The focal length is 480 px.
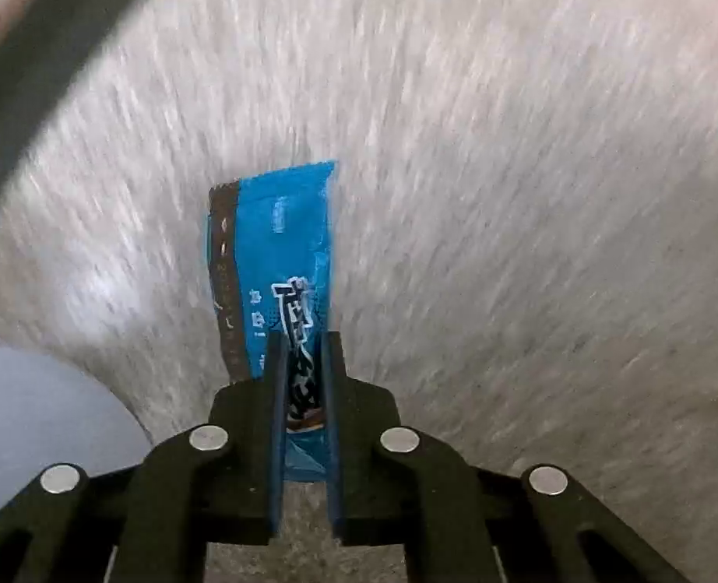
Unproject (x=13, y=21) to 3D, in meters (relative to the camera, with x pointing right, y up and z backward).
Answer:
(-0.286, 0.218, -0.276)

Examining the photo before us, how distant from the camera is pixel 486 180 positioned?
0.30 meters

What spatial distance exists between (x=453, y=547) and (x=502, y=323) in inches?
9.56

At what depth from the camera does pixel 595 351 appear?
297mm

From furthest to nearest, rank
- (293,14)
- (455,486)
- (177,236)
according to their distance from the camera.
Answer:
(293,14), (177,236), (455,486)

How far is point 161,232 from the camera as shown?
0.894ft

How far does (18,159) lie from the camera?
26.6 centimetres

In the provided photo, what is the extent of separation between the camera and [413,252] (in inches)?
11.39

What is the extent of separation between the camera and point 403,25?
1.016ft

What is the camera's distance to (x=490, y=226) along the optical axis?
298mm

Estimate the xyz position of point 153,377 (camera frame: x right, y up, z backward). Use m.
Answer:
(-0.118, -0.054, -0.262)

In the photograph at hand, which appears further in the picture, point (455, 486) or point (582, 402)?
point (582, 402)

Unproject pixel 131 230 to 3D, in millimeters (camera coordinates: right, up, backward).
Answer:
(-140, 36, -271)

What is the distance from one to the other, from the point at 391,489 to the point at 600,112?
1.140 feet

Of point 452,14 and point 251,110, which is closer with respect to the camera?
point 251,110

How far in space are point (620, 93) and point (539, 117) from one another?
9.3cm

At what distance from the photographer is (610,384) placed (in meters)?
0.30

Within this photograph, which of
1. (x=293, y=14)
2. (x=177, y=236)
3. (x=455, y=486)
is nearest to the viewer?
(x=455, y=486)

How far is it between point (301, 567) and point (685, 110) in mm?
462

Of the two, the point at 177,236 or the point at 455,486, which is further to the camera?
the point at 177,236

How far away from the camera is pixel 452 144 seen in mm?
302

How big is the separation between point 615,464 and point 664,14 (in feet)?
1.36

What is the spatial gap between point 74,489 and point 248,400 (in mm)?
43
